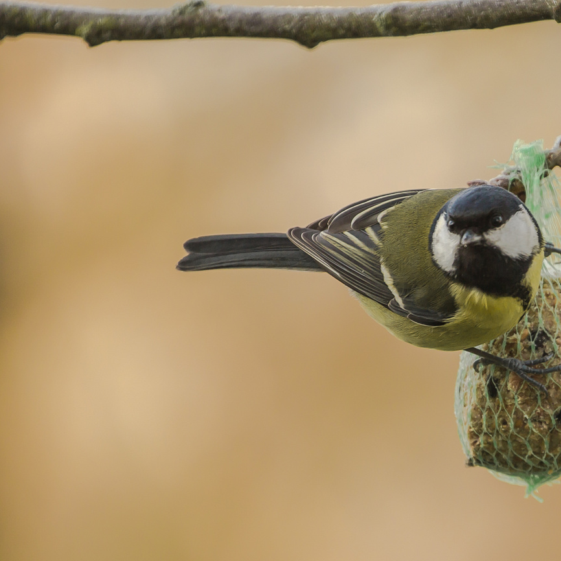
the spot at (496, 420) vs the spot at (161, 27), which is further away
the spot at (496, 420)
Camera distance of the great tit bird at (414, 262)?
36.3cm
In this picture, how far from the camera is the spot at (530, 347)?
34.8cm
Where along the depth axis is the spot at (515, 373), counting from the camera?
33.9cm
